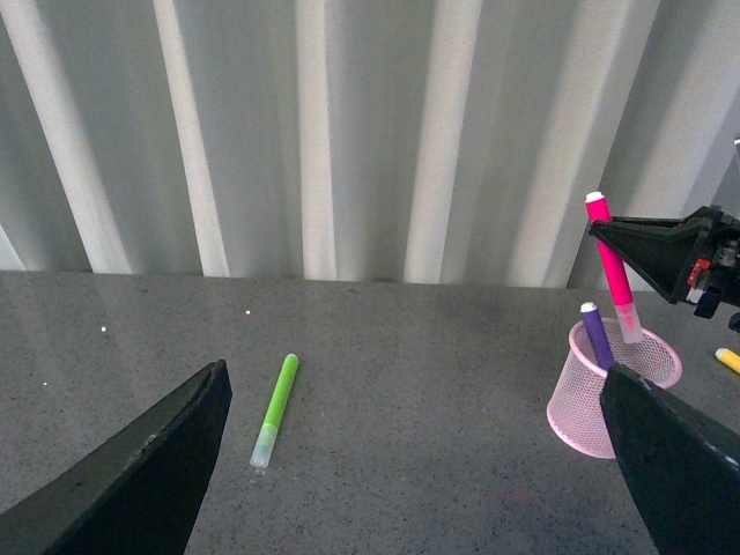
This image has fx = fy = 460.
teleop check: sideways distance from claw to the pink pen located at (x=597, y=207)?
Right 15.8 cm.
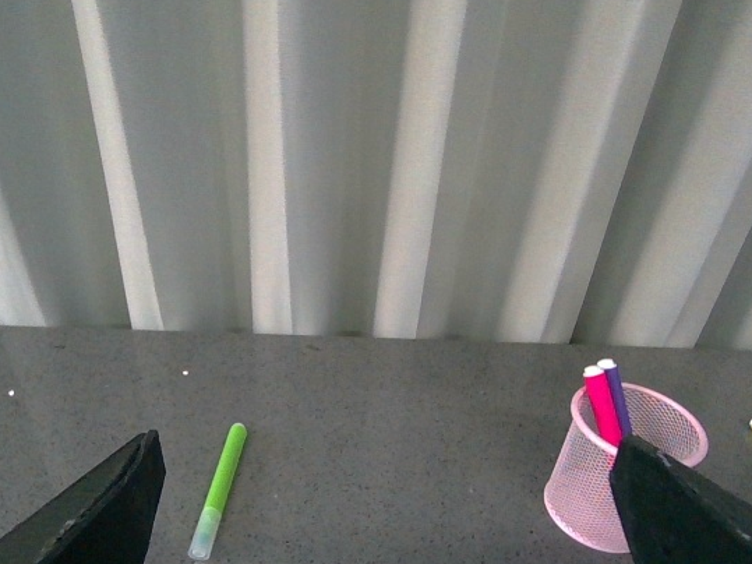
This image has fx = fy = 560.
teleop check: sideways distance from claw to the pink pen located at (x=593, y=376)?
Right 17.2 cm.
